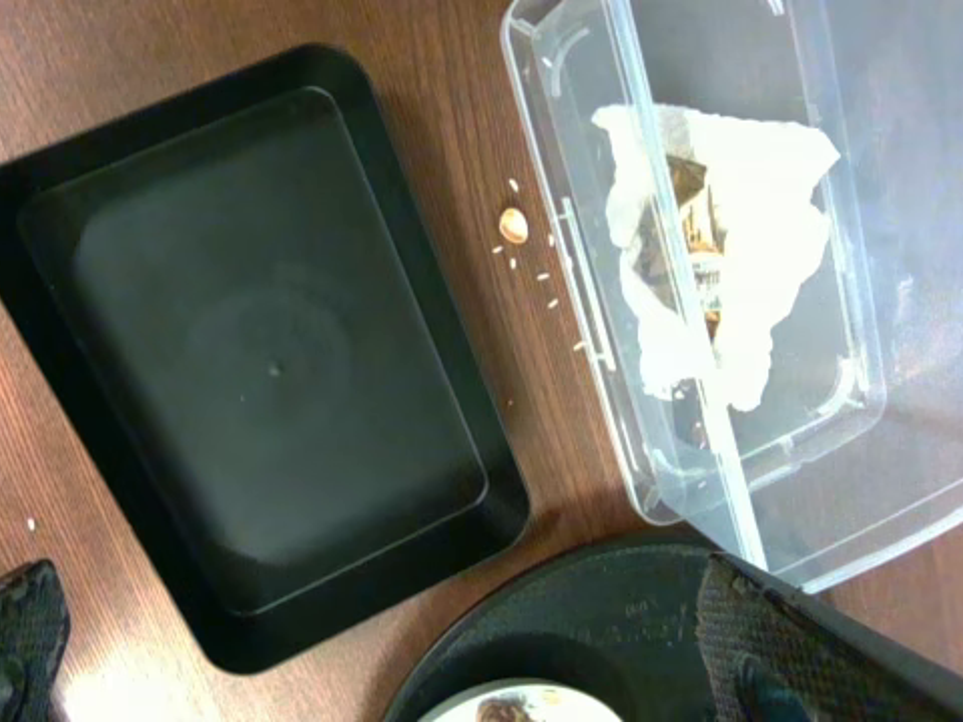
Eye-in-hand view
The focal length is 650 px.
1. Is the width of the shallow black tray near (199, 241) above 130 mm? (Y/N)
Y
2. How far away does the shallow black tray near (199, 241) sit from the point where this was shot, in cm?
about 32.8 cm
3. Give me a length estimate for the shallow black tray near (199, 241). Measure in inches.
about 11.0 in
